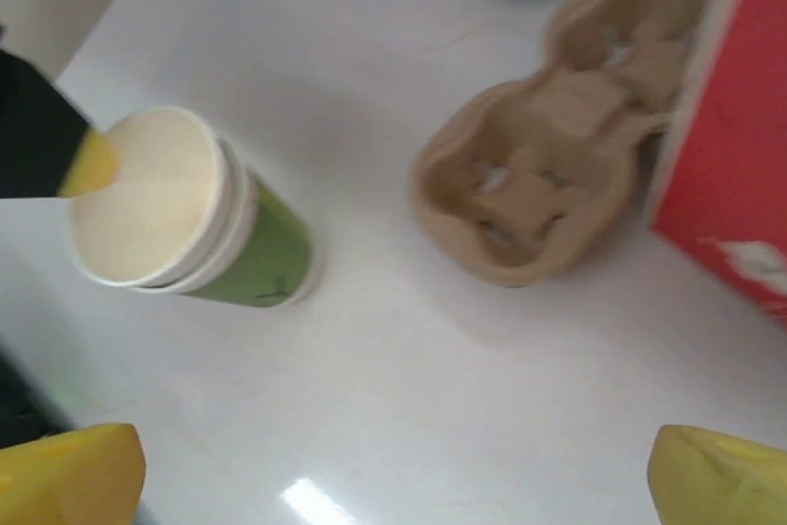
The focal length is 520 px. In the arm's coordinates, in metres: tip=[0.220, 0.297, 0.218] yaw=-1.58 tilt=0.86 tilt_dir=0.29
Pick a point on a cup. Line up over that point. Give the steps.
Cup: pixel (260, 254)
Where the gripper would land: (518, 452)
Error right in the image ≈ -0.114 m
Error up in the image ≈ 0.096 m
Image right, in the arm's axes = (cos(yaw), sin(yaw)) = (cos(-1.58), sin(-1.58)) = (-0.009, -1.000)
Image up, in the arm's axes = (-sin(yaw), cos(yaw)) = (1.000, -0.009)
Move = error right × image right + error up × image up = -0.114 × (-0.009, -1.000) + 0.096 × (1.000, -0.009) = (0.097, 0.113) m
New position = tip + move = (0.220, 0.297) + (0.097, 0.113) = (0.317, 0.410) m
Length of the move = √(0.097² + 0.113²) = 0.149 m
Lined up already (within 0.02 m)? 0.149 ≥ 0.02, so no
